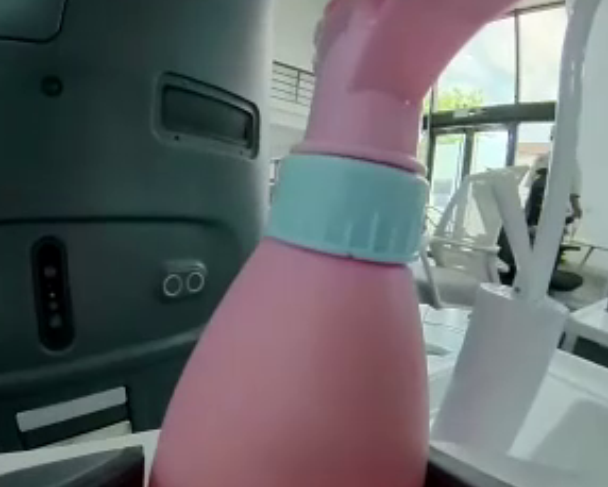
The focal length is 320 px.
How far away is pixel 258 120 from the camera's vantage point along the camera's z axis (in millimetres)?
361

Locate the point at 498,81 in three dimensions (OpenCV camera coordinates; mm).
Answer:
(3160, -2719, 4756)

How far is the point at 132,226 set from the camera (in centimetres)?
25.3

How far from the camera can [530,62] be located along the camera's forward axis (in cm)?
433.5

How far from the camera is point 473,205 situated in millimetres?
1279

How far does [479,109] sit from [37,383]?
628.9 centimetres

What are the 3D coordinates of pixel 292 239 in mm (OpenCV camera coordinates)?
(-3, -1, 78)

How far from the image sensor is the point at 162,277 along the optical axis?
10.99 inches

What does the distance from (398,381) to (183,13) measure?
0.337 meters

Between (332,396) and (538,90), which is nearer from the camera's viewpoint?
(332,396)

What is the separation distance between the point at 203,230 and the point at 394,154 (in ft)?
0.861

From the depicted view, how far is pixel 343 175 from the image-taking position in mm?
75

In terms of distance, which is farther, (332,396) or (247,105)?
(247,105)

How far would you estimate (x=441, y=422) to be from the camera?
187 mm

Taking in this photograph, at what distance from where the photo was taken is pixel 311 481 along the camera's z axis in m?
0.063

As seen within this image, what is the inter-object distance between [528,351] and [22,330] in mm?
354

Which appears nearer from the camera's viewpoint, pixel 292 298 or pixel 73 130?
pixel 292 298
